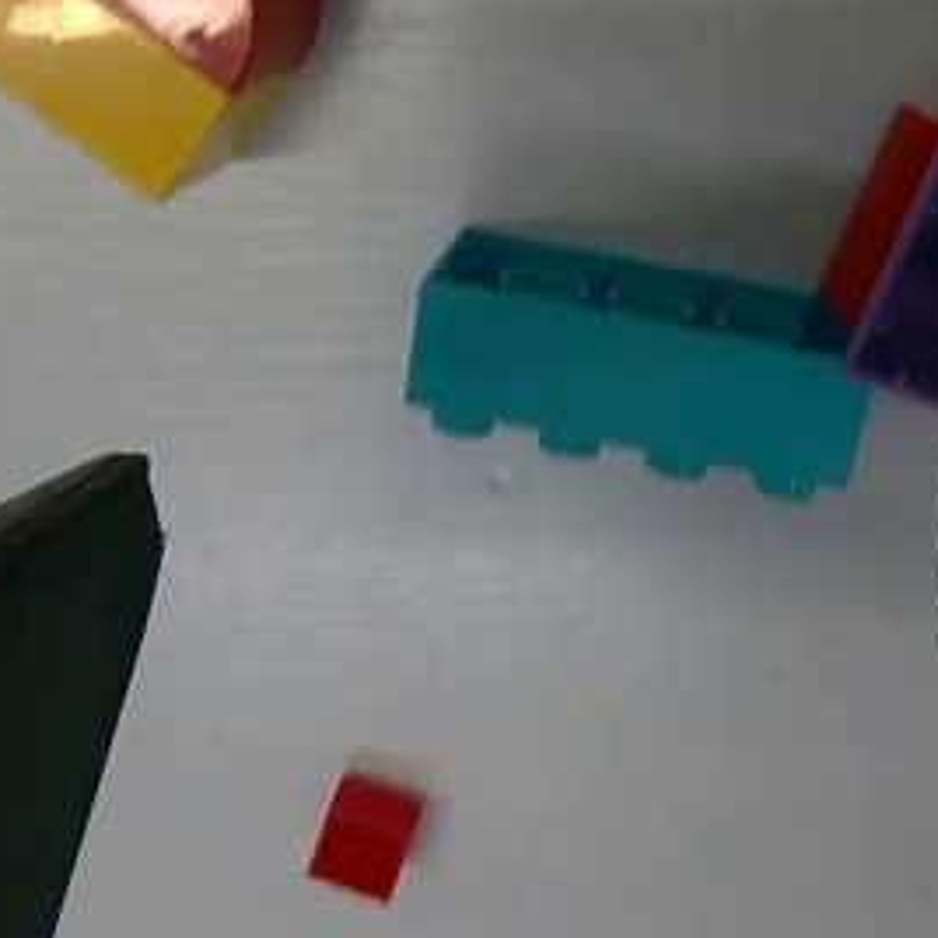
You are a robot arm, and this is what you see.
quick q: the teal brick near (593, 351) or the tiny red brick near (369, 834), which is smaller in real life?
the tiny red brick
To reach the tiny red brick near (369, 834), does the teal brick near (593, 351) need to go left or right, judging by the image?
left
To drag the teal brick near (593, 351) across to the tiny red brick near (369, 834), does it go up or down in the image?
down
